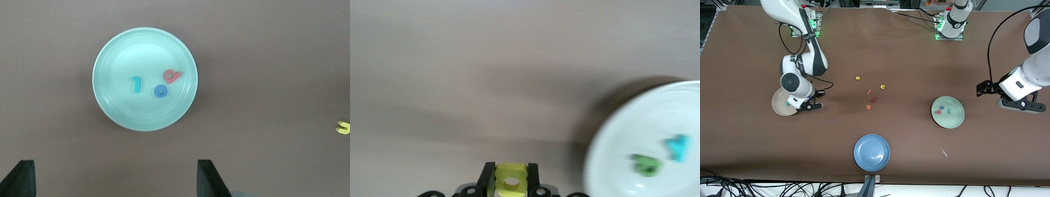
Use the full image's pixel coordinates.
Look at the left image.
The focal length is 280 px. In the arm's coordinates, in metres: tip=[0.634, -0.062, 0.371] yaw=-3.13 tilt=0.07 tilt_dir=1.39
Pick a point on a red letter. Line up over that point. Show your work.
Red letter: at (173, 76)
Going straight down, the gripper lands at: (131, 63)
Gap right in the picture: about 0.080 m
Gap up in the picture: about -0.025 m
Picture right, in the arm's axes = (cos(yaw), sin(yaw)) = (cos(-3.13), sin(-3.13)) = (-1.000, -0.012)
Picture up, in the arm's axes = (-sin(yaw), cos(yaw)) = (0.012, -1.000)
Move = gap right * picture right + gap up * picture up = 0.080 * (-1.000, -0.012) + (-0.025) * (0.012, -1.000) = (-0.080, 0.024) m
Target = tip + move = (0.634, -0.062) + (-0.080, 0.024) = (0.554, -0.038) m
Distance to move = sqrt((-0.080)^2 + 0.024^2) = 0.084 m
Lined up to begin with (within 0.02 m)? 0.084 >= 0.02, so no
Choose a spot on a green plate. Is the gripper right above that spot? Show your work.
Green plate: at (118, 102)
Going straight down, the gripper lands at: (131, 63)
Gap right in the picture: about -0.027 m
Gap up in the picture: about -0.074 m
Picture right, in the arm's axes = (cos(yaw), sin(yaw)) = (cos(-3.13), sin(-3.13)) = (-1.000, -0.012)
Picture up, in the arm's axes = (-sin(yaw), cos(yaw)) = (0.012, -1.000)
Move = gap right * picture right + gap up * picture up = -0.027 * (-1.000, -0.012) + (-0.074) * (0.012, -1.000) = (0.026, 0.074) m
Target = tip + move = (0.634, -0.062) + (0.026, 0.074) = (0.660, 0.012) m
Distance to move = sqrt(0.026^2 + 0.074^2) = 0.078 m
Lined up (within 0.02 m)? 0.078 >= 0.02, so no
